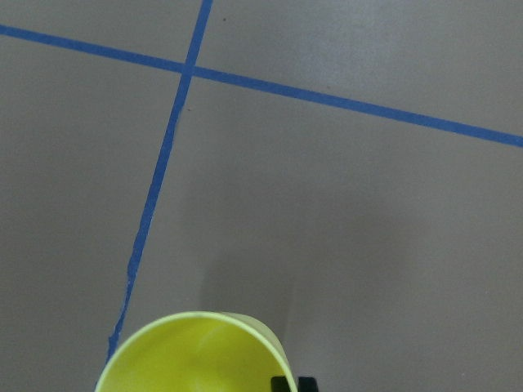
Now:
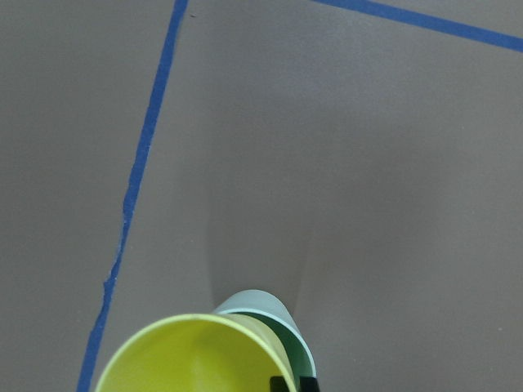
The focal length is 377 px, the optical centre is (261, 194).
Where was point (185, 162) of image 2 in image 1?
[182, 231]
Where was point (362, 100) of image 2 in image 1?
[332, 177]
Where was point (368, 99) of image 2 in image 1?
[337, 175]
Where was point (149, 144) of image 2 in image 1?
[151, 216]
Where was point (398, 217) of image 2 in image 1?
[366, 277]
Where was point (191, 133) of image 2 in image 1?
[187, 206]
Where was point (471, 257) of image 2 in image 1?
[432, 312]
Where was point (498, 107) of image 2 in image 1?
[448, 181]
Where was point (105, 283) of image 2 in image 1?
[109, 338]
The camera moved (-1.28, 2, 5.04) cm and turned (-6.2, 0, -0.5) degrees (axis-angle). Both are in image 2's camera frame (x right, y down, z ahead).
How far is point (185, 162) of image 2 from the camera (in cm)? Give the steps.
Same point in image 1: (182, 231)
Lens distortion: small
Corrected for the turn = (182, 231) rotated by (6.2, 0, 0.5) degrees = (182, 189)
Disparity in y = 189 - 162 = 27 px
Pixels from centre = 189 - 194 = -5 px
Depth = (focal length × move down - pixels from centre × move ahead) / disparity = (377 × 2 - (-5) × 5.04) / 27 = (754 - (-25.2)) / 27 = 779.2 / 27 = 28.9 cm
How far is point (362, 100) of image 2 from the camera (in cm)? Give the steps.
Same point in image 1: (332, 177)
Lens distortion: small
Corrected for the turn = (332, 177) rotated by (6.2, 0, 0.5) degrees = (333, 136)
Disparity in y = 136 - 100 = 36 px
Pixels from centre = 136 - 194 = -58 px
Depth = (focal length × move down - pixels from centre × move ahead) / disparity = (377 × 2 - (-58) × 5.04) / 36 = (754 - (-292.32)) / 36 = 1046.32 / 36 = 29.1 cm
